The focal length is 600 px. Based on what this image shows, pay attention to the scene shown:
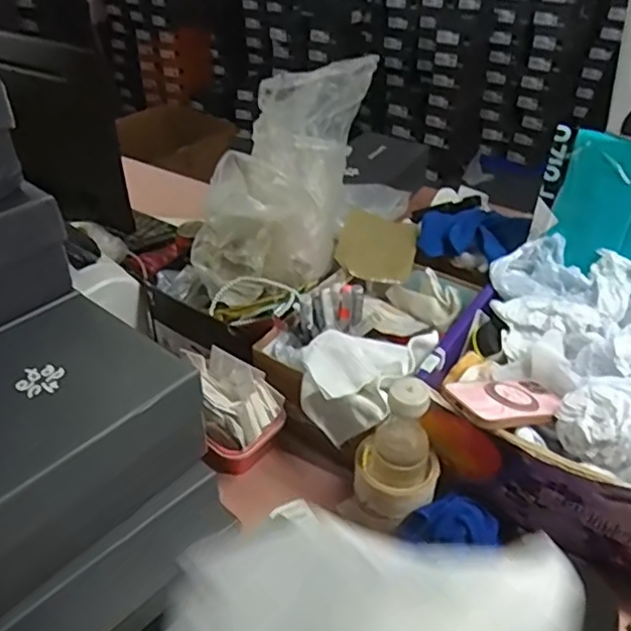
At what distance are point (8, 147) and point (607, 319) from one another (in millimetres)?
638

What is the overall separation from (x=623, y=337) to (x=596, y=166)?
8.45 inches

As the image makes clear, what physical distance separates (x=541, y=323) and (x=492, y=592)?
0.492m

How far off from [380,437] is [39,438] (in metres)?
0.354

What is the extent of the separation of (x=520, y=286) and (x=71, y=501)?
59.5cm

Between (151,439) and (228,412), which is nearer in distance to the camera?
(151,439)

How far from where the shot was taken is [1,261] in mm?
462

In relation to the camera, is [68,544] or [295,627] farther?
[68,544]

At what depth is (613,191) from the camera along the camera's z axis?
71.7 cm

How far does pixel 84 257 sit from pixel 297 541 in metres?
0.693

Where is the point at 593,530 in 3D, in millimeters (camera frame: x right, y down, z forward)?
(277, 215, 601)

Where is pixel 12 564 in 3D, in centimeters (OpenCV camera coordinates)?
(-19.6, 16.1, 38.9)

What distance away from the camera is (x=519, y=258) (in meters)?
0.799

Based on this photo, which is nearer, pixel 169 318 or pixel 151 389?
pixel 151 389

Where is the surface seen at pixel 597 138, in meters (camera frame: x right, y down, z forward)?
(0.330, -0.207, 0.705)

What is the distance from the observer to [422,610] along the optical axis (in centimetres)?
26.6

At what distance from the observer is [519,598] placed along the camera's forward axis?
11.43 inches

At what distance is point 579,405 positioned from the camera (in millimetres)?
615

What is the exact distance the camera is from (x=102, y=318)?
20.43 inches

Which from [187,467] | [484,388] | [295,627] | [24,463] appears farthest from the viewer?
[484,388]

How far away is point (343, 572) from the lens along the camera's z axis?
0.267 meters

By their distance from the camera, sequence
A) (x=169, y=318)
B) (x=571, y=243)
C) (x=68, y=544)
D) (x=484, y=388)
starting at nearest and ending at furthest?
(x=68, y=544)
(x=484, y=388)
(x=571, y=243)
(x=169, y=318)

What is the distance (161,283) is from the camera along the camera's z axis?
0.882m
